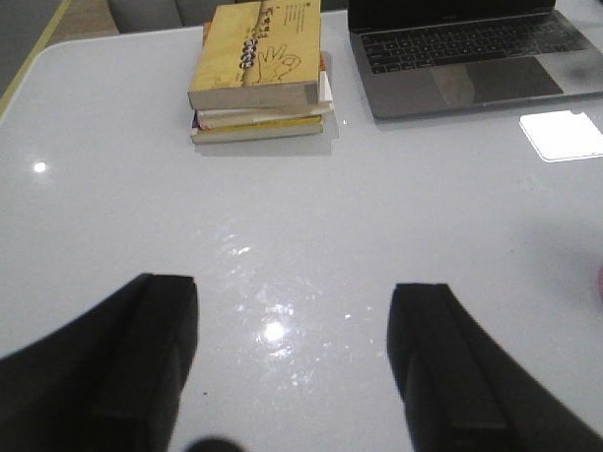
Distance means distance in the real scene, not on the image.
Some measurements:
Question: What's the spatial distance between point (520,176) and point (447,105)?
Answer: 12.6 cm

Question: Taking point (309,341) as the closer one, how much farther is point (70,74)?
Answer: 31.0 cm

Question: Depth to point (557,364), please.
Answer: 36.3 cm

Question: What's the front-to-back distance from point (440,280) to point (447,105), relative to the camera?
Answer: 14.5 cm

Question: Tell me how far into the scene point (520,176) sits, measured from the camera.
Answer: 49.2 cm

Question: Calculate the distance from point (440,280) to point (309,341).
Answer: 12.4 cm

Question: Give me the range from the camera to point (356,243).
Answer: 45.1 cm

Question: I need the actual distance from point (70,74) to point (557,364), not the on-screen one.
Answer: 70.2 cm

